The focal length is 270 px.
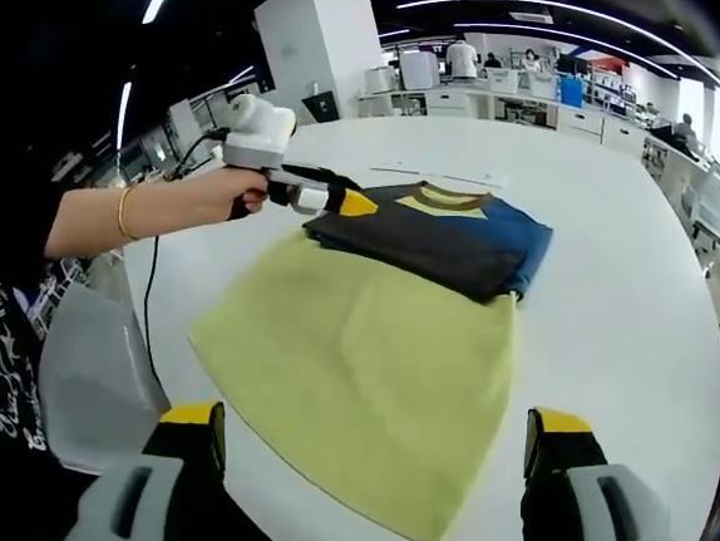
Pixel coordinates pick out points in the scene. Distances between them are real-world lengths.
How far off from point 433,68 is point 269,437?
266.1 centimetres

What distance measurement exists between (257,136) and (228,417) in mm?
274

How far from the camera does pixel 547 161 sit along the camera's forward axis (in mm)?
472

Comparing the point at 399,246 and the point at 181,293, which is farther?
the point at 181,293

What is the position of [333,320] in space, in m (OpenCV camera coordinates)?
(-0.028, 0.052, 0.270)

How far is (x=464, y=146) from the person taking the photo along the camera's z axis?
591 mm

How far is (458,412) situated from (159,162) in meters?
6.671

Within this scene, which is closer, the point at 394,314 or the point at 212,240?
the point at 394,314

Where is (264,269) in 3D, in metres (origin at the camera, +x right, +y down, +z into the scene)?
(-0.140, -0.003, 0.368)

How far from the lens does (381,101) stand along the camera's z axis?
2.553 m

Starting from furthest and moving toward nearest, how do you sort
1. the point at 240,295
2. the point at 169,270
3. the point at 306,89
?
1. the point at 306,89
2. the point at 169,270
3. the point at 240,295

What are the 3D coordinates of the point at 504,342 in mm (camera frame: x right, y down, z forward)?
(126, 62, 200)

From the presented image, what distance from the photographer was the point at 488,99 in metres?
2.143

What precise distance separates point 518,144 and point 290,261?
653 mm

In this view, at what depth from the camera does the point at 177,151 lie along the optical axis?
449.8cm

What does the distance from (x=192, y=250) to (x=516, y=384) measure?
0.608 metres

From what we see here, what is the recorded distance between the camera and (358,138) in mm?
828

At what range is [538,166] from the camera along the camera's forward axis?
0.453 meters

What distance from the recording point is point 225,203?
24.5cm

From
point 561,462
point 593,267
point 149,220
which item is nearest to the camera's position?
point 561,462

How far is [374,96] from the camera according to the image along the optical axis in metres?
2.219

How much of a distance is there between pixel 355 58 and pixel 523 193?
2.944 metres
